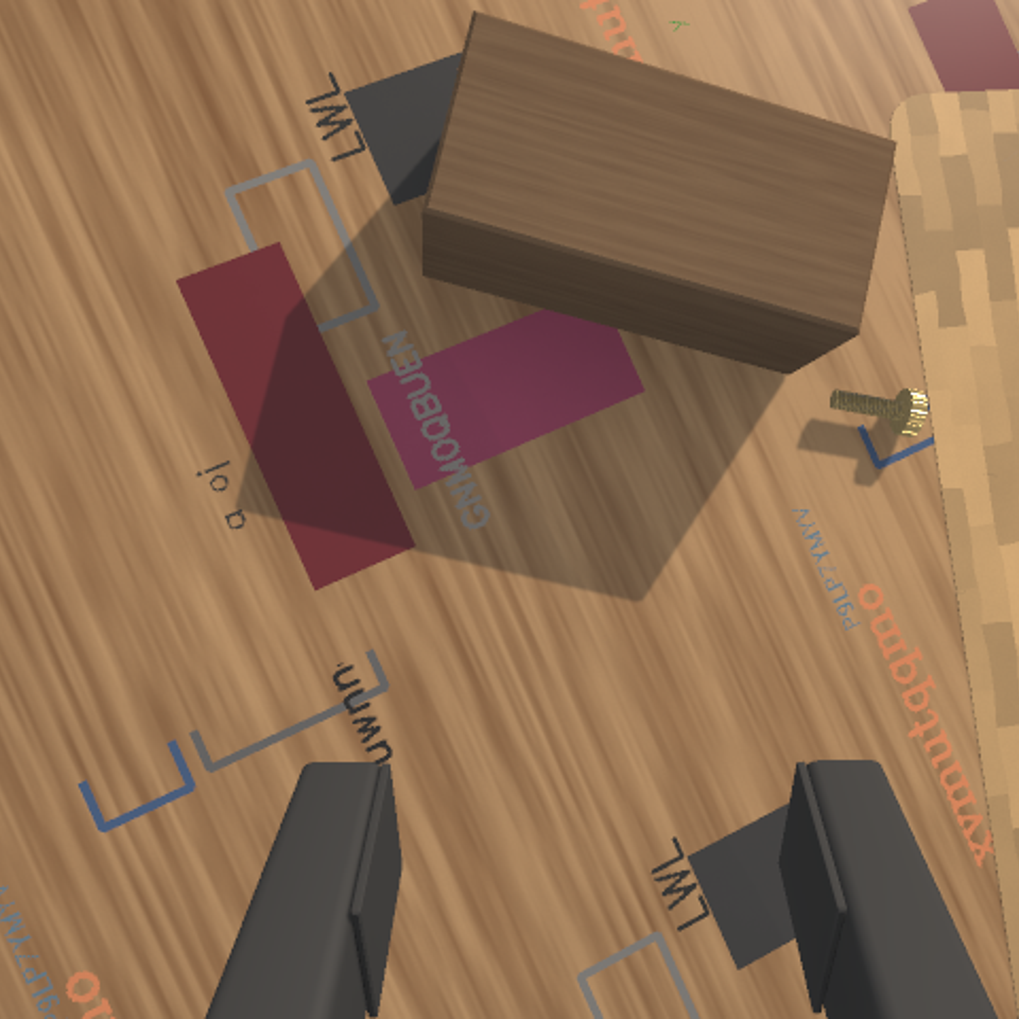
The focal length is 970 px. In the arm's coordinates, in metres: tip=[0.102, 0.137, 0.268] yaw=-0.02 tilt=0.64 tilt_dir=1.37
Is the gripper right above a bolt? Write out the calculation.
Bolt: pixel (896, 410)
Going straight down, the gripper lands at: (490, 673)
Error right in the picture ≈ 0.119 m
Error up in the picture ≈ 0.077 m
Picture right, in the arm's axes = (cos(yaw), sin(yaw)) = (cos(-0.02), sin(-0.02)) = (1.000, -0.020)
Picture up, in the arm's axes = (-sin(yaw), cos(yaw)) = (0.020, 1.000)
Move = error right × picture right + error up × picture up = 0.119 × (1.000, -0.020) + 0.077 × (0.020, 1.000) = (0.121, 0.075) m
New position = tip + move = (0.102, 0.137) + (0.121, 0.075) = (0.223, 0.212) m
Distance to move = √(0.121² + 0.075²) = 0.142 m
Lined up (within 0.02 m)? 0.142 ≥ 0.02, so no
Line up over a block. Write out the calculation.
Block: pixel (652, 200)
Going straight down, the gripper lands at: (490, 673)
Error right in the picture ≈ 0.035 m
Error up in the picture ≈ 0.120 m
Picture right, in the arm's axes = (cos(yaw), sin(yaw)) = (cos(-0.02), sin(-0.02)) = (1.000, -0.020)
Picture up, in the arm's axes = (-sin(yaw), cos(yaw)) = (0.020, 1.000)
Move = error right × picture right + error up × picture up = 0.035 × (1.000, -0.020) + 0.120 × (0.020, 1.000) = (0.037, 0.119) m
New position = tip + move = (0.102, 0.137) + (0.037, 0.119) = (0.139, 0.256) m
Distance to move = √(0.037² + 0.119²) = 0.125 m
Already lined up (within 0.02 m)? 0.125 ≥ 0.02, so no
